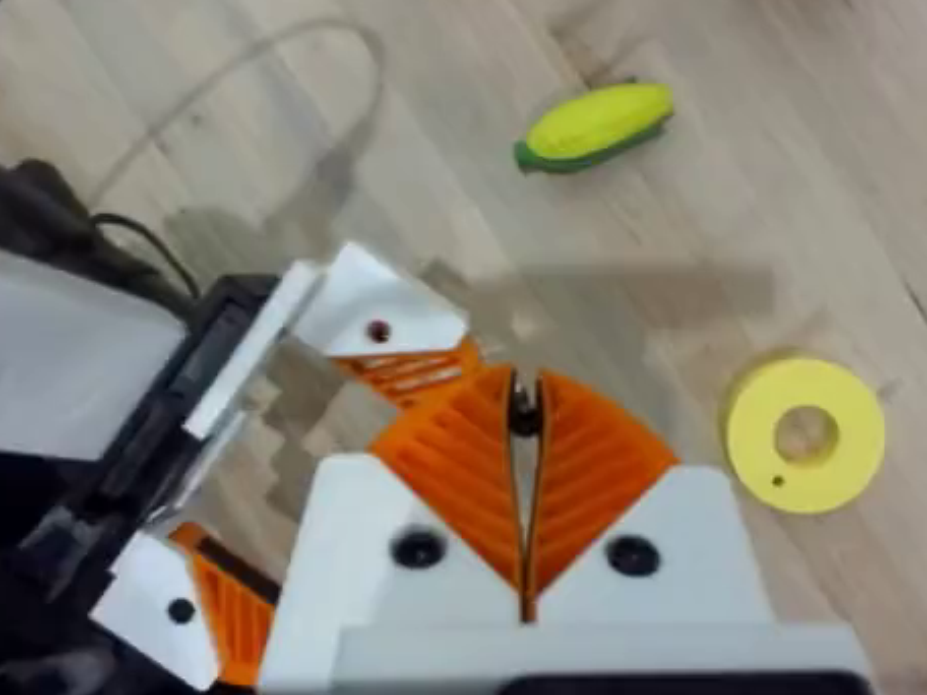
- How far should the jaws open to grab the yellow-green vegetable (cm)?
= 3.9
- Longest visible extent of the yellow-green vegetable (cm)?
= 9.1
